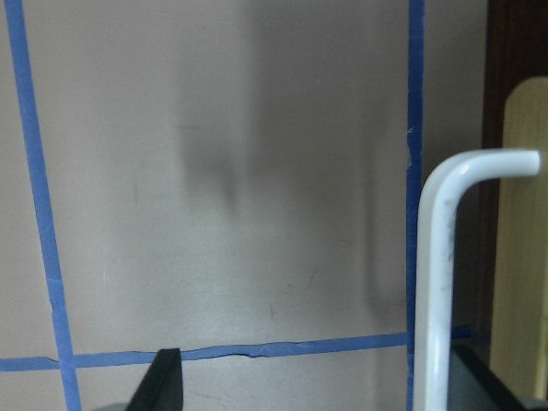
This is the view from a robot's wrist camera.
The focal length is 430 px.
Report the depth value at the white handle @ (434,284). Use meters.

Roughly 0.167 meters.

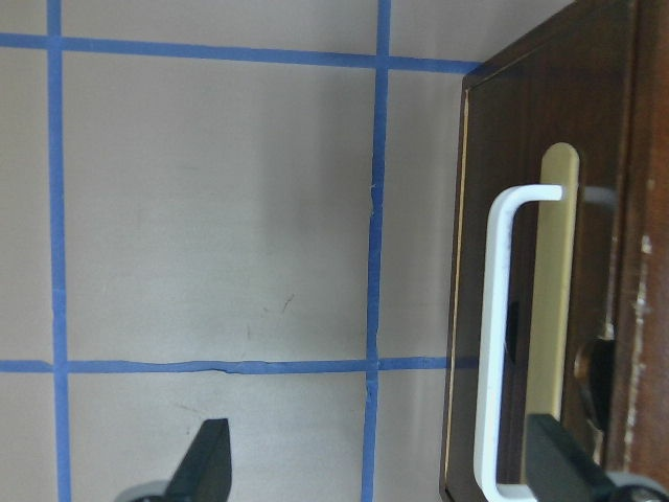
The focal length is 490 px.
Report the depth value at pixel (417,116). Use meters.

Roughly 0.391 meters.

